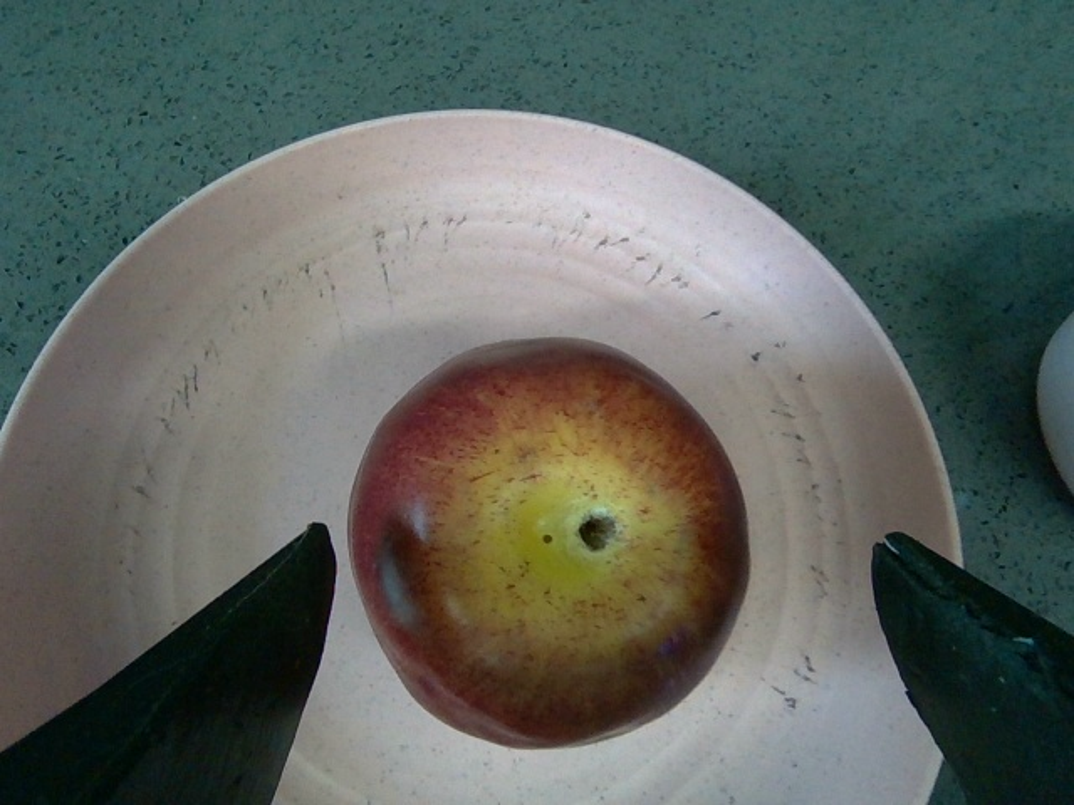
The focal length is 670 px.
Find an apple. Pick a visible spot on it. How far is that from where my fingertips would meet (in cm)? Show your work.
Where the fingertips would meet: at (594, 553), depth ≈ 10.2 cm
Apple: at (549, 554), depth ≈ 10.5 cm
Forward = object depth - fingertip depth = 10.5 - 10.2 = 0.3 cm
Right of the fingertips ≈ -0.7 cm
Down from the fingertips ≈ 0.1 cm
Total distance = √(forward² + right² + down²) = √(0.3² + (-0.7)² + 0.1²) = 0.8 cm
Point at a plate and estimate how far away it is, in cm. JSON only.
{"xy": [192, 420], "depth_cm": 17.7}
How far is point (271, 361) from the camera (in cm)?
18.7
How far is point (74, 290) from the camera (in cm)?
19.6
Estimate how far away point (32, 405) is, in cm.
15.3
